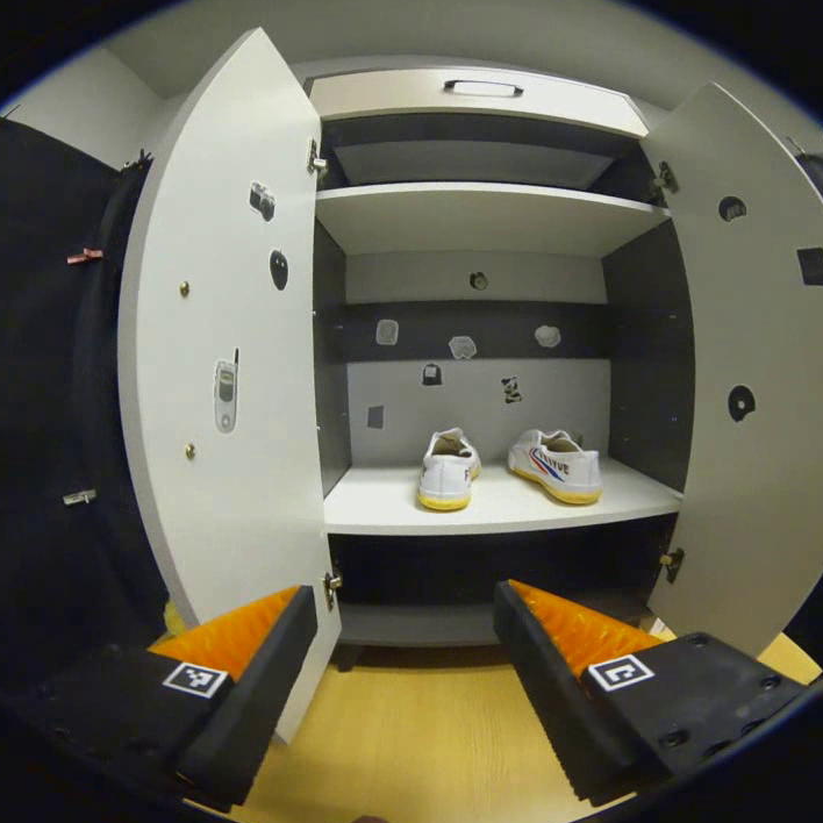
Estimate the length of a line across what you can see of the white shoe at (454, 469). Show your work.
Actual size ≈ 6.9 cm
Edge pixels: (423, 464), (478, 474)
Size in the image = √((478 − 423)² + (474 − 464)²) = 56 px
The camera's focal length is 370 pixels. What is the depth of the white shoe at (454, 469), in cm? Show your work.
Depth = focal length × actual size / size in the image = 370 × 6.9 / 56 = 45.6 cm
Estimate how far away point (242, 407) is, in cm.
23.8
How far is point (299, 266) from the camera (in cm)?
33.0
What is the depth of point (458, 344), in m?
0.630
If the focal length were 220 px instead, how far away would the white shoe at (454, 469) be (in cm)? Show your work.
Depth = focal length × actual size / size in the image = 220 × 6.9 / 56 = 27.1 cm
